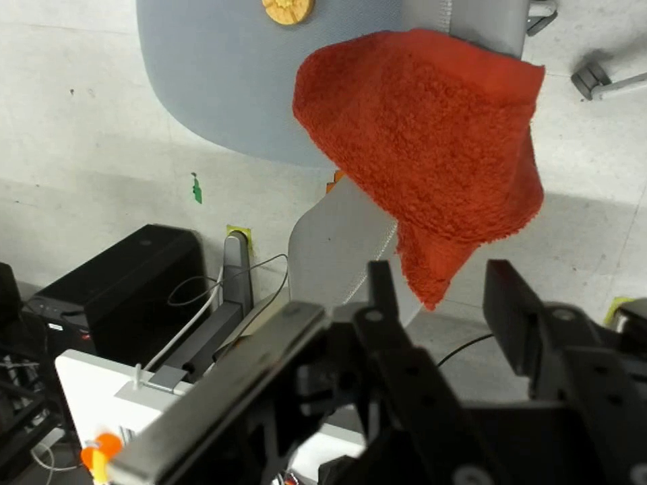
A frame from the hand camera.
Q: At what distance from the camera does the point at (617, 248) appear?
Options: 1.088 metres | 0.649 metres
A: 1.088 metres
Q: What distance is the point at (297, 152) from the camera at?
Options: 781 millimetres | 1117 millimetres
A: 781 millimetres
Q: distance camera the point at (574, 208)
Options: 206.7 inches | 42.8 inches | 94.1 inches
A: 42.8 inches
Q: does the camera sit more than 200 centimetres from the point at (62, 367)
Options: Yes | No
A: No
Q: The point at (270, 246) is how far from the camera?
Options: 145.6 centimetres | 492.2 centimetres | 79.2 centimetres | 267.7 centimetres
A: 145.6 centimetres
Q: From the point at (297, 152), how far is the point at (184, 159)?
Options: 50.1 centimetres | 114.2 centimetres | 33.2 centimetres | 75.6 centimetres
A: 75.6 centimetres
